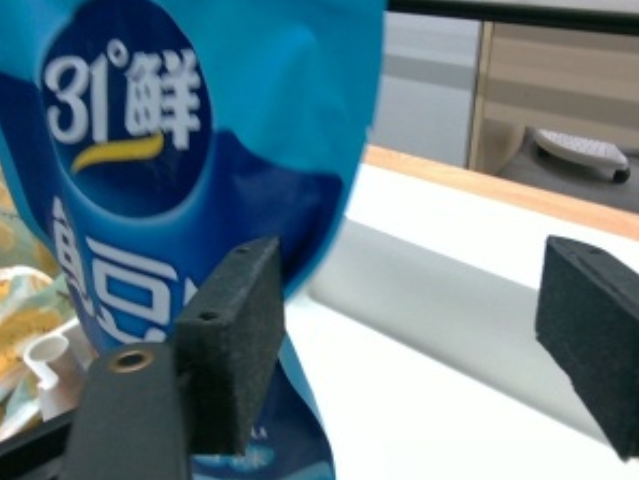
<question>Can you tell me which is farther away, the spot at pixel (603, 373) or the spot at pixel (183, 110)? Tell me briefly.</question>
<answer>Farther: the spot at pixel (183, 110)</answer>
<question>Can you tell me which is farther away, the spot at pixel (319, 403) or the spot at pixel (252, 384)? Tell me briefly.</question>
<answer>Farther: the spot at pixel (319, 403)</answer>
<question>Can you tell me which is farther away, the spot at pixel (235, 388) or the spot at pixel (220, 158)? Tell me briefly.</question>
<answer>Farther: the spot at pixel (220, 158)</answer>
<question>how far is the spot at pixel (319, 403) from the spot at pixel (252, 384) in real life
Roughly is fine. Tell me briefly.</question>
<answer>Just about 9 inches.</answer>
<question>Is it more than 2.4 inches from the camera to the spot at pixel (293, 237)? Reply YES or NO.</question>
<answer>YES</answer>
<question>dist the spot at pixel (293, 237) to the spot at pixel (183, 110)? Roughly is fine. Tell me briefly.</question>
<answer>Best guess: 2 inches.</answer>
